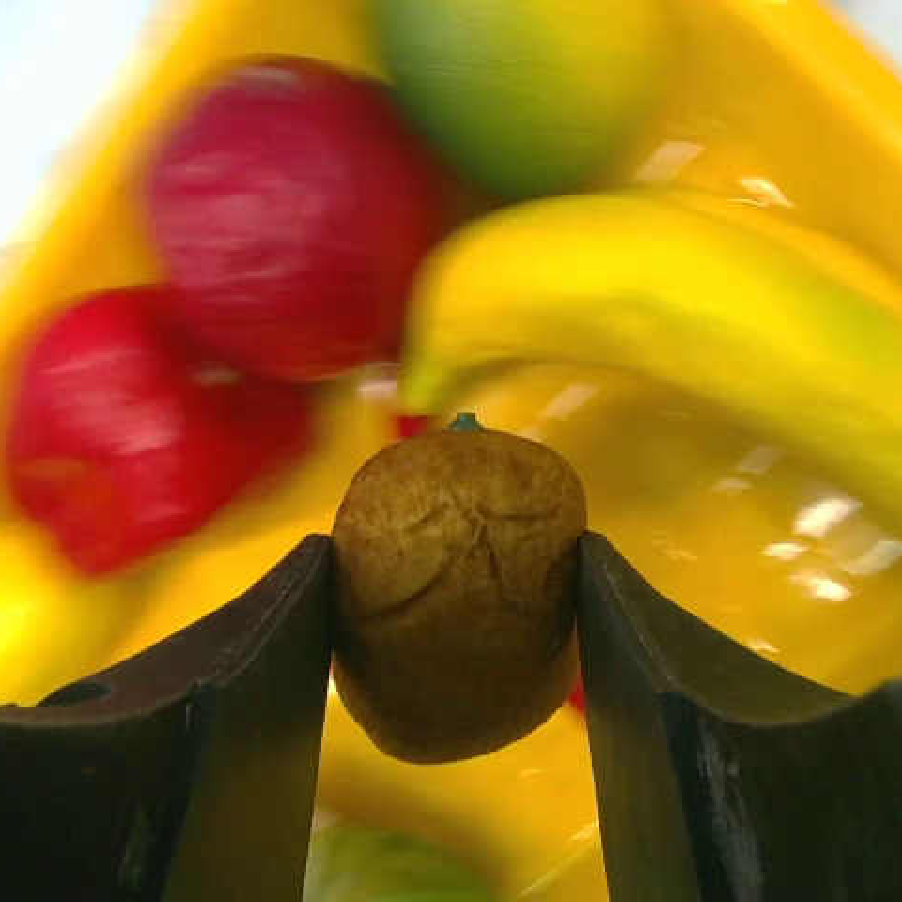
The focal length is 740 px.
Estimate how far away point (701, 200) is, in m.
0.149
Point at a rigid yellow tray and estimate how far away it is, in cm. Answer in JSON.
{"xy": [790, 121], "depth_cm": 15.6}
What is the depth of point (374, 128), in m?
0.160
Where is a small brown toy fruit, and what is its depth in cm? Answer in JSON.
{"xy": [459, 525], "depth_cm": 12.4}
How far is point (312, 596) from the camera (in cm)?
11.6
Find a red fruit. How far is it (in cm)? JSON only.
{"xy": [295, 198], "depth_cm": 15.1}
